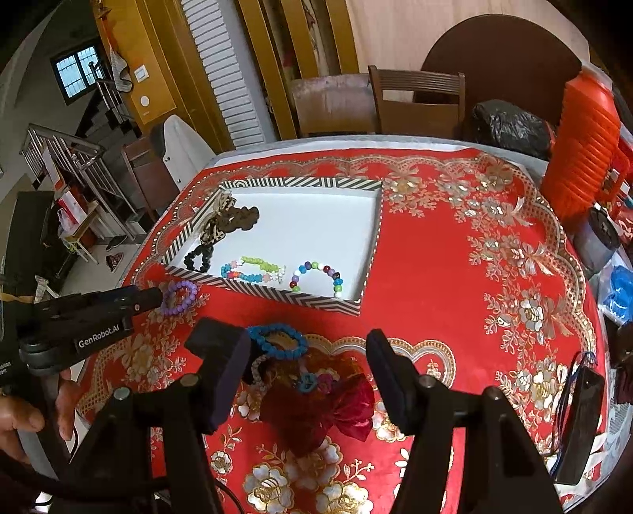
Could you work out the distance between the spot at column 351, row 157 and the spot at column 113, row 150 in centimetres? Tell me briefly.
Roughly 309.5 cm in a straight line.
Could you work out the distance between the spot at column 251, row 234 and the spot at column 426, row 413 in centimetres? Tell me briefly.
Roughly 37.8 cm in a straight line.
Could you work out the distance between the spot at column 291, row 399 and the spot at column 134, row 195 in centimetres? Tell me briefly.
Roughly 261.3 cm in a straight line.
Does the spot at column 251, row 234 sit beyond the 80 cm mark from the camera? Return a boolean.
False
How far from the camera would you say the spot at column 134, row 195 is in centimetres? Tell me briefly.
Depth: 194.8 cm.
